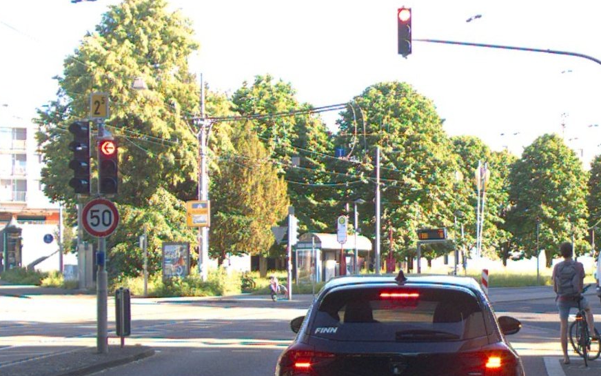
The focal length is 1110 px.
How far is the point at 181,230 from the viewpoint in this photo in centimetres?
6258

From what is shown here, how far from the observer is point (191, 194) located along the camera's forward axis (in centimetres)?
6535

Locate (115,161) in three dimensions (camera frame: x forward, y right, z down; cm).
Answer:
(5938, -945, -122)

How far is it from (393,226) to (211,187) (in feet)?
54.8

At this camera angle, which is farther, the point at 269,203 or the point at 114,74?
the point at 269,203

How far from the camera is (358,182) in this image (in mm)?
75210

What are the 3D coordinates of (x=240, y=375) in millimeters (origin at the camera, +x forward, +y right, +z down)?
(15288, -810, 2440)

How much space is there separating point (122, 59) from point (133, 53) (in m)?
1.19

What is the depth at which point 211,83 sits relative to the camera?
6634 cm

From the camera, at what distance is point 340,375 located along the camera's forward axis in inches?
276

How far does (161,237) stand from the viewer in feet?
204

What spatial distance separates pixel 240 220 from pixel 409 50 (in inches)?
1694

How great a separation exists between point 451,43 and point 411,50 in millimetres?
808

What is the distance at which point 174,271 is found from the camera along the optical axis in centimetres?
5711

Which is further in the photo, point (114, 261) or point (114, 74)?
point (114, 261)

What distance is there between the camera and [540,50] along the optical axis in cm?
2051

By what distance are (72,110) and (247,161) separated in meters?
10.0

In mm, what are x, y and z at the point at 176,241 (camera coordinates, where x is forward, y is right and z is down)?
(61579, -6660, 2799)

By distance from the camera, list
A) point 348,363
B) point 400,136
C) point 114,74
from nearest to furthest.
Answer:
1. point 348,363
2. point 114,74
3. point 400,136

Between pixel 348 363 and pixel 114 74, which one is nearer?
pixel 348 363

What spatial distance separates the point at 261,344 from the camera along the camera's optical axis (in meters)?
21.4

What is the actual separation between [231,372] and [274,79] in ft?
207

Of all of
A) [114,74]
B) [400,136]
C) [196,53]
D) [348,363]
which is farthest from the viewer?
[400,136]
